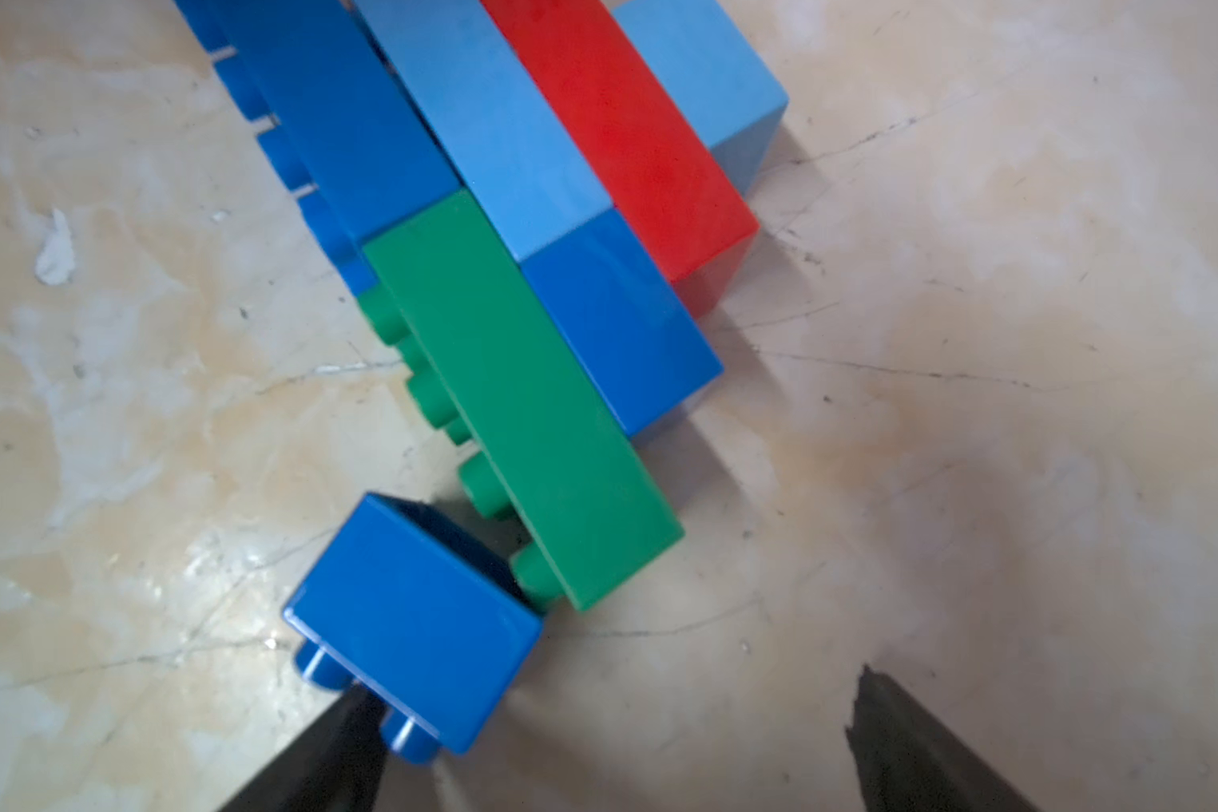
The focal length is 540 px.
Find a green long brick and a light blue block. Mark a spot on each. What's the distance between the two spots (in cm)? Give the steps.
Green long brick: pixel (500, 387), depth ≈ 8.4 cm
Light blue block: pixel (505, 140), depth ≈ 9.3 cm
Difference in the image plane ≈ 4.0 cm
Depth difference = 9.3 − 8.4 = 0.9 cm
Total distance = √(difference in the image plane² + depth difference²) = √(4.0² + 0.9²) = 4.1 cm
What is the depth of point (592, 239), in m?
0.091
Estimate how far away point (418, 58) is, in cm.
9.5
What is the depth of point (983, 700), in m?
0.109
